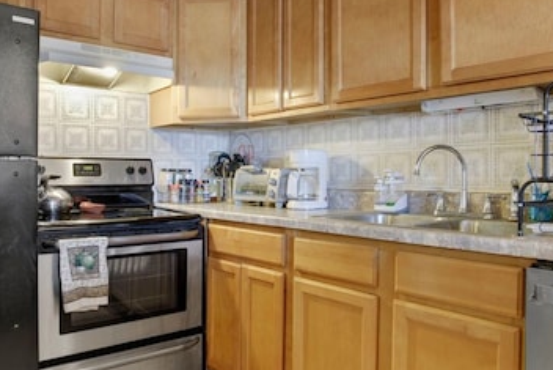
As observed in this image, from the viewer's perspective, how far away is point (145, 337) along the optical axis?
2113 mm

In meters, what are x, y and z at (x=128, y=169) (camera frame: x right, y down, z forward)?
(-0.86, -0.09, 2.70)

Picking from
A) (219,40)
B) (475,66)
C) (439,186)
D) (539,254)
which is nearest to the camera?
(539,254)

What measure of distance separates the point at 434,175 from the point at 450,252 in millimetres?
814

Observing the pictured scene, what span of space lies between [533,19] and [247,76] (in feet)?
4.96

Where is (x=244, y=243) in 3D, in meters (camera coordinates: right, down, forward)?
(-0.15, 0.26, 2.12)

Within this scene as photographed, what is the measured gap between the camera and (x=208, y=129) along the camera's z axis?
3077 mm

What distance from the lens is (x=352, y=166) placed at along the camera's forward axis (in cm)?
251

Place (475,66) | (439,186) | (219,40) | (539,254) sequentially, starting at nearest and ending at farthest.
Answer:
(539,254) < (475,66) < (439,186) < (219,40)

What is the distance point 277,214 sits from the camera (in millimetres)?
2063

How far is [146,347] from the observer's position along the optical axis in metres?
2.12

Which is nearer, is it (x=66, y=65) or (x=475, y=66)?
(x=475, y=66)

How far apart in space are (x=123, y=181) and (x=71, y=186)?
285 millimetres

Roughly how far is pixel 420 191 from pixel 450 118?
356mm

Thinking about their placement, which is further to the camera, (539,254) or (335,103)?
(335,103)

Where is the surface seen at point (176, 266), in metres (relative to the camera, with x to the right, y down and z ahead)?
(-0.47, 0.39, 2.22)

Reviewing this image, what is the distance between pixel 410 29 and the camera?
186 centimetres

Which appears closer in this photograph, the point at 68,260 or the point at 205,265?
the point at 68,260

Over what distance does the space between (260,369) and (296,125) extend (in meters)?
1.42

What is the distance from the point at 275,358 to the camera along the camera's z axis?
1.99m

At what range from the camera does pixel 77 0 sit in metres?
2.32

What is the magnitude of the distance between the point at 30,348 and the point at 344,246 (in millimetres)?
1228

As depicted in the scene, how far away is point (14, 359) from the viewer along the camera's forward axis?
5.60 ft
